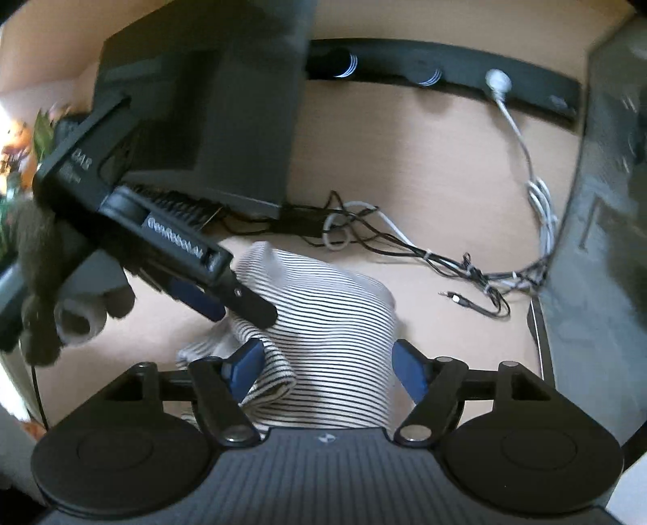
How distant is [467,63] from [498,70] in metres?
0.048

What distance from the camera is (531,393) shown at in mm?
70

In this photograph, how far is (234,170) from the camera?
37.8 cm

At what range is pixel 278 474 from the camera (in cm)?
4.5

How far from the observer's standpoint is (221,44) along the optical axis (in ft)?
1.079

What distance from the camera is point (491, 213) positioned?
1.373ft

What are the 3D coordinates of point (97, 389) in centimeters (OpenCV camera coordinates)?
(-19.5, 9.3, 19.2)

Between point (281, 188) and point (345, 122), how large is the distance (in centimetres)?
22.3

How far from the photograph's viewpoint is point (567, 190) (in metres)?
0.336

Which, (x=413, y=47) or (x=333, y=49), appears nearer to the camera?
(x=413, y=47)

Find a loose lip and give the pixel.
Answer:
(279, 383)

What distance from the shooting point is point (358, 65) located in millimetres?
409

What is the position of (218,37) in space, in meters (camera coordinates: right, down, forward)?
(-0.165, -0.369, 0.329)

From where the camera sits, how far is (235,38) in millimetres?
317

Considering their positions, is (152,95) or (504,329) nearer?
(504,329)

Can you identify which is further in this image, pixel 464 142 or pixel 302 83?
pixel 464 142

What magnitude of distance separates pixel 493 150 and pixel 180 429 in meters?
0.492

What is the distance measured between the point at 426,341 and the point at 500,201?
264 mm
